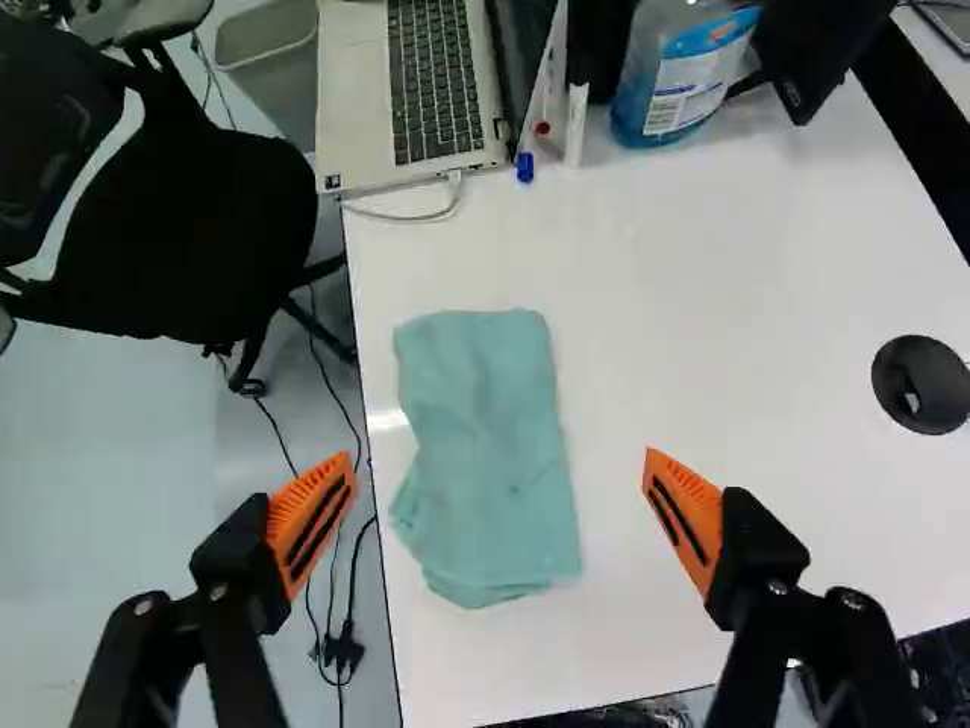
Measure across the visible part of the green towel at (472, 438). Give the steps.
Physical span ≈ 24.3 cm
Opposite edges: (454, 311), (497, 602)
Span in the image = √((497 − 454)² + (602 − 311)²) = 294 px
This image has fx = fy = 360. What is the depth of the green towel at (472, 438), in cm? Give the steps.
Distance = focal length × physical span / span in the image = 360 × 24.3 / 294 = 29.8 cm
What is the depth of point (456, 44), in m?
0.432
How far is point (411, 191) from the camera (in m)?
0.407
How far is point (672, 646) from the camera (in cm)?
27.8
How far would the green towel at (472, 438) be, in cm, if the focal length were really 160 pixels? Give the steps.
Distance = focal length × physical span / span in the image = 160 × 24.3 / 294 = 13.2 cm
